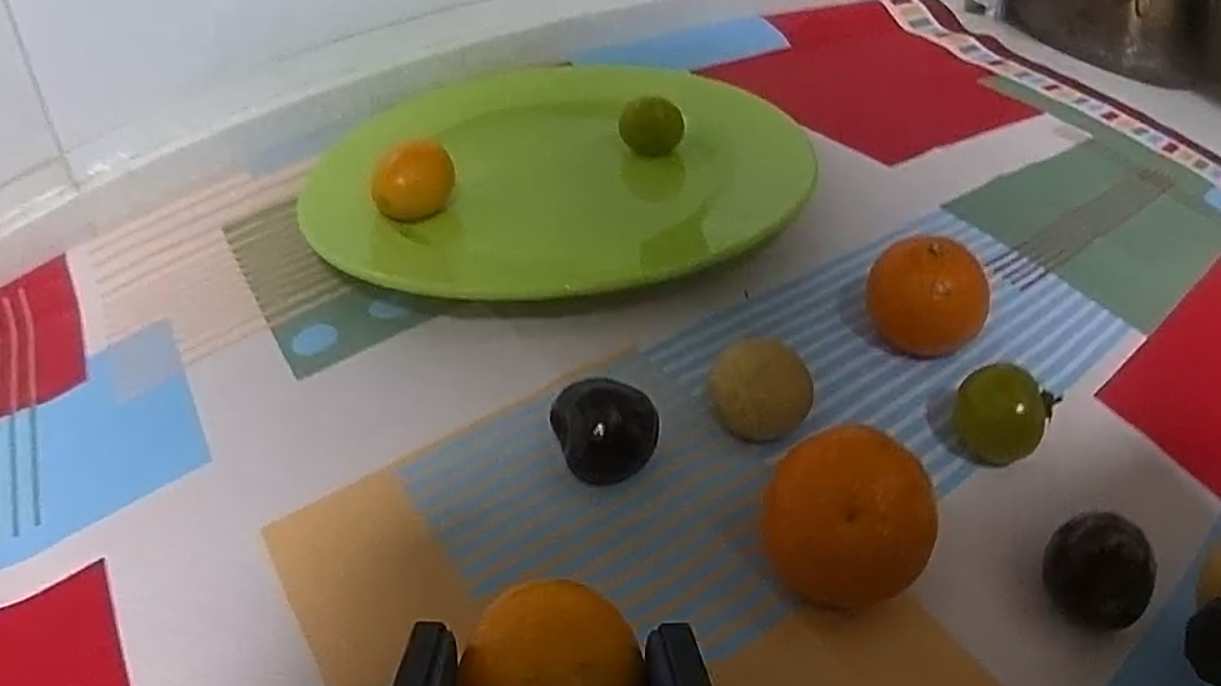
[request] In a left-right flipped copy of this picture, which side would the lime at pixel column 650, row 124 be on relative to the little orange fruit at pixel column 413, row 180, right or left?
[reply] left
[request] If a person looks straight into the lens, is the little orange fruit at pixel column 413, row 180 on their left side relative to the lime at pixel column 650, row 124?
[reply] no
